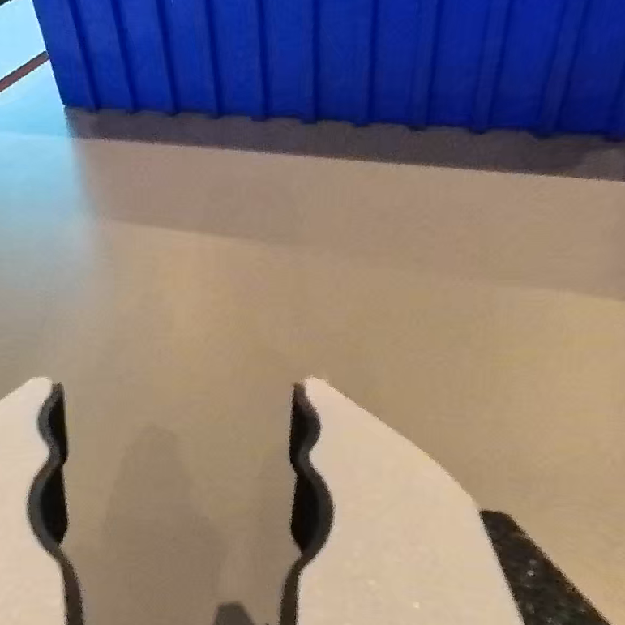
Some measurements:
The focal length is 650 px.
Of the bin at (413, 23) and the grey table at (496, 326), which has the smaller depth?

The grey table.

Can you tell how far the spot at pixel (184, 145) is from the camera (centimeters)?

41.6 centimeters.

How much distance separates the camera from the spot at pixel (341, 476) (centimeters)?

9.9 centimeters.

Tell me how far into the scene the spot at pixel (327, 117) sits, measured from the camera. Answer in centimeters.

42.6 centimeters.

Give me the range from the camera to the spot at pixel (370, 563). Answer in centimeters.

8.3 centimeters.

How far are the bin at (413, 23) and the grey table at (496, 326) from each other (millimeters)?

188 millimeters.

